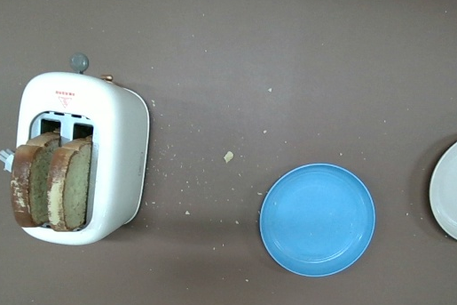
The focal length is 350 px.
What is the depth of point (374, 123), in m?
0.589
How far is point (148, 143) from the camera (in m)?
0.594
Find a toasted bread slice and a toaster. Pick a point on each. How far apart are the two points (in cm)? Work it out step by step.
Toasted bread slice: pixel (67, 176), depth ≈ 37.8 cm
Toaster: pixel (78, 104), depth ≈ 42.5 cm
Gap in the image plane ≈ 9.2 cm
Depth gap = 42.5 - 37.8 = 4.7 cm
Total distance = √(gap in the image plane² + depth gap²) = √(9.2² + 4.7²) = 10.3 cm
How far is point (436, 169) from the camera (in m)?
0.580
